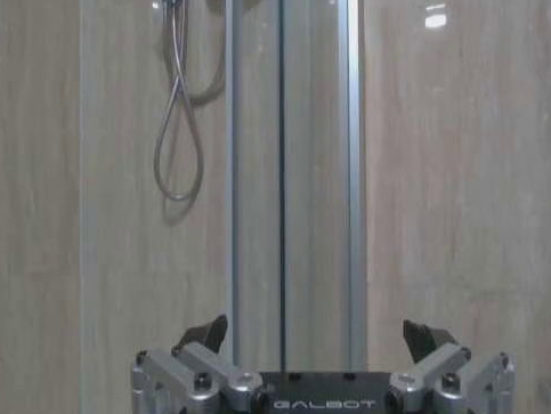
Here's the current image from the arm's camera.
<question>For my depth test, please say which of pixel (422, 21) and pixel (90, 120) is the farther object.
1. pixel (90, 120)
2. pixel (422, 21)</question>
<answer>1</answer>
<question>Depth to pixel (81, 163), please.
1. 42 inches
2. 86 inches</question>
<answer>1</answer>
<question>Pixel (98, 7) is it farther from camera than pixel (254, 123)?
1. No
2. Yes</question>
<answer>2</answer>
